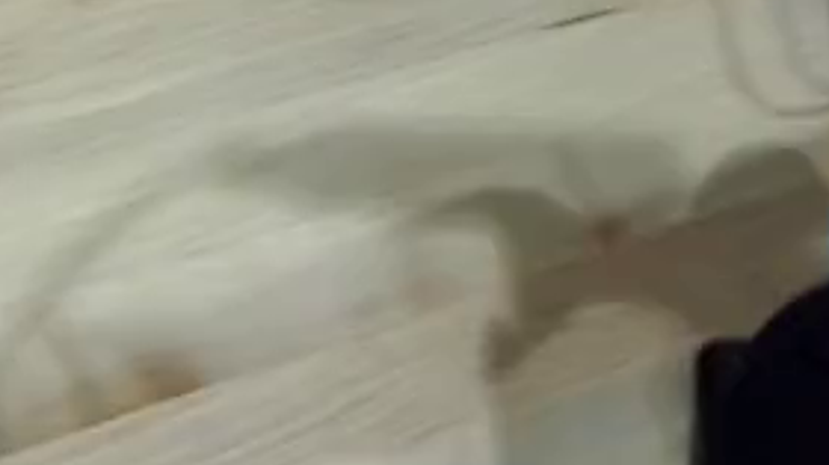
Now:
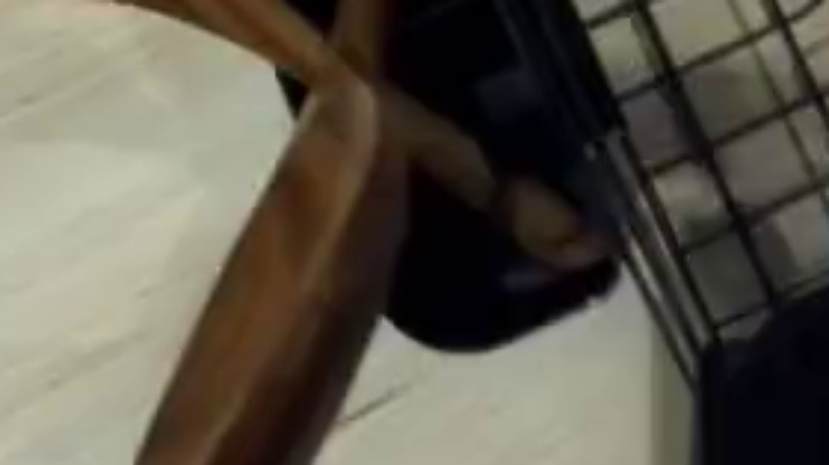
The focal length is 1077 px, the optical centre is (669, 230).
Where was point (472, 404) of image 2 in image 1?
[671, 34]
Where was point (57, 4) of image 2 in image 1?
out of view
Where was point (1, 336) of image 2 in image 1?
out of view
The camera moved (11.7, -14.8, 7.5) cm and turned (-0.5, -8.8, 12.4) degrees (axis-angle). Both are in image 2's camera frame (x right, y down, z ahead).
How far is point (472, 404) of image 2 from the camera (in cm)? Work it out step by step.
In image 1: (671, 34)
Lens distortion: small
Without the rotation = (671, 34) rotated by (0.5, 8.8, -12.4) degrees = (793, 9)
Parallax in y = 9 - 404 = -395 px
Pixels from centre = 9 - 230 = -221 px
Depth = (focal length * move down - pixels from centre * move ahead) / parallax = (1077 * (-14.8) - (-221) * 7.5) / (-395) = (-15939.6 - (-1657.5)) / (-395) = -14282.1 / (-395) = 36.2 cm
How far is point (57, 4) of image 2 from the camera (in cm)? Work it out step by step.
In image 1: out of view, so can't triangulate
Depth by eye ≈ 36.0 cm
